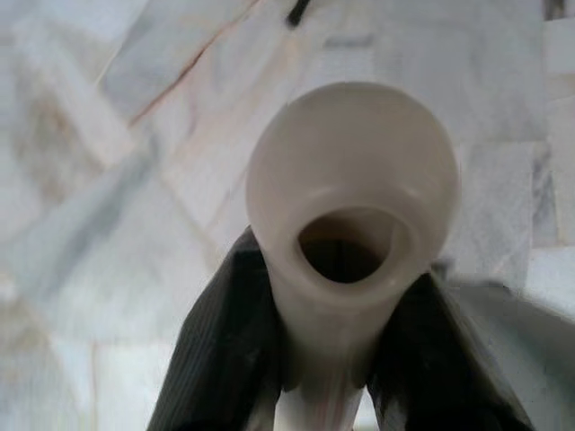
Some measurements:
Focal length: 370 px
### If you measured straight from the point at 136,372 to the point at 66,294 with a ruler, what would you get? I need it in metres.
About 0.183 metres

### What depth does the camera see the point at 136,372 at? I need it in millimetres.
About 637 millimetres

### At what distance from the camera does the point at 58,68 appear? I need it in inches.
About 28.9 inches

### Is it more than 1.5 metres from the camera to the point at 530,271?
No

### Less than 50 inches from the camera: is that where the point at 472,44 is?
Yes

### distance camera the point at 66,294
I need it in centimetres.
About 64.4 centimetres

